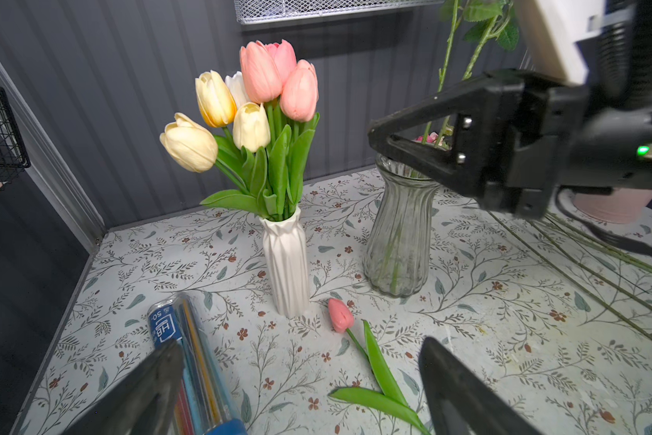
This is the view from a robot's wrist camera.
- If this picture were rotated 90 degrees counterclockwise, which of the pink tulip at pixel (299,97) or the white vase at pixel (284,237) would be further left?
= the pink tulip
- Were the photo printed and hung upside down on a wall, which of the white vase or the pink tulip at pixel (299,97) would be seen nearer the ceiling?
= the white vase
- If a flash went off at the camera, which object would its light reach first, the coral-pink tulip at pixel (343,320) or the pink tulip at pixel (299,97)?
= the pink tulip
